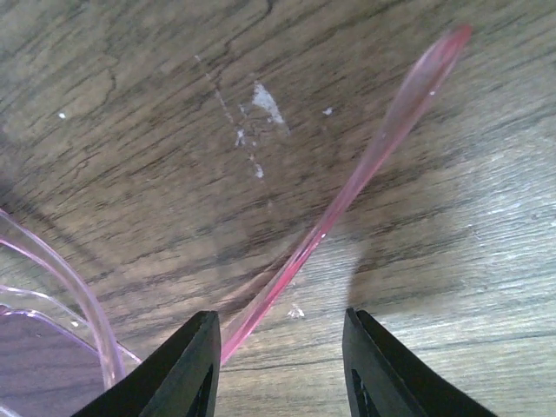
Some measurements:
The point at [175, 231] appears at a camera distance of 105 mm.
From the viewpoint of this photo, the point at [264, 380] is 126 mm away.
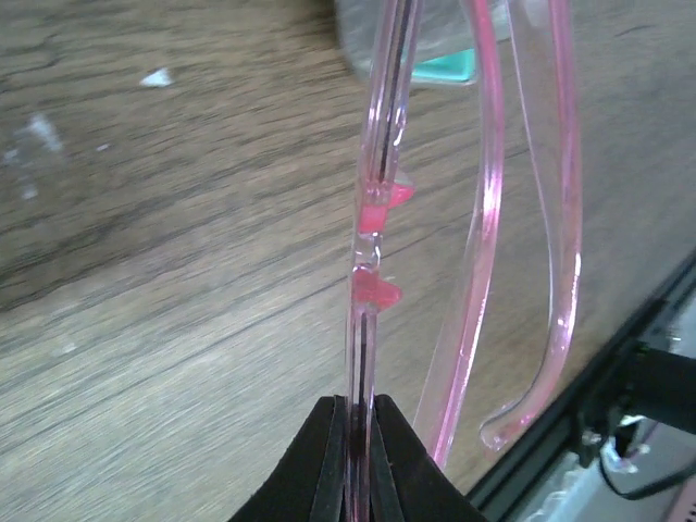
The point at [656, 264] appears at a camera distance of 432 mm.
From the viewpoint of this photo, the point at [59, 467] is 133 mm away.
